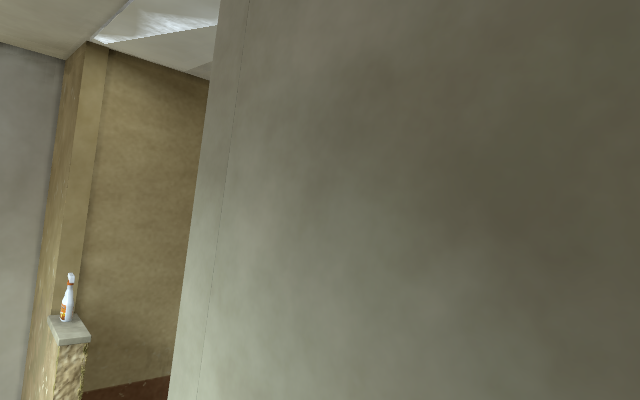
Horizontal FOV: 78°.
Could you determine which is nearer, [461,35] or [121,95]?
[461,35]

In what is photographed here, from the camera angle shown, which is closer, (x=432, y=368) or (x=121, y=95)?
(x=432, y=368)

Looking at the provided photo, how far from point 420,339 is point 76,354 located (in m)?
2.289

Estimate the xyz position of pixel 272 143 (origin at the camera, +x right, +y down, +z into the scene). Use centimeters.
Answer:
(-9.4, -11.2, 78.7)

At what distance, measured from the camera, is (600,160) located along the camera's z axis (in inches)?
14.77

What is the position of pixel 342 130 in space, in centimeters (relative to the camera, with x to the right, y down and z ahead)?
(3.6, -11.2, 64.1)

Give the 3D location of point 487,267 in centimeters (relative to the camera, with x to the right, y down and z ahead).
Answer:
(18.7, 7.5, 44.5)

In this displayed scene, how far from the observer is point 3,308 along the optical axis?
2799mm

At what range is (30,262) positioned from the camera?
2877 millimetres

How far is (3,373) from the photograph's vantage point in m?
2.832

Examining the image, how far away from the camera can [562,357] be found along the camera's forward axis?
38.3cm

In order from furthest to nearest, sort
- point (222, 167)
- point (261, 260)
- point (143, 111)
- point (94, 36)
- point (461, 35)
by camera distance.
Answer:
point (143, 111)
point (94, 36)
point (222, 167)
point (261, 260)
point (461, 35)

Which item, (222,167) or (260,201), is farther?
(222,167)

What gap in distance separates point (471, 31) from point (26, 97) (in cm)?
323.4

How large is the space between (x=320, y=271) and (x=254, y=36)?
0.551 meters

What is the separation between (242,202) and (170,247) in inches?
87.46

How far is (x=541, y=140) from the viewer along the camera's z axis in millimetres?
416

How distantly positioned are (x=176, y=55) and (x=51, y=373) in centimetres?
192.3

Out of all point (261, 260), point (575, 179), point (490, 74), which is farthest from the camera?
point (261, 260)

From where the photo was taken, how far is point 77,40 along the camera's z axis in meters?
2.410

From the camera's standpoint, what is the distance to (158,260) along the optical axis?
9.198ft

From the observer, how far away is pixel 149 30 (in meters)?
2.017

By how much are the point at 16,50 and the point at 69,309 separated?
1.810 meters
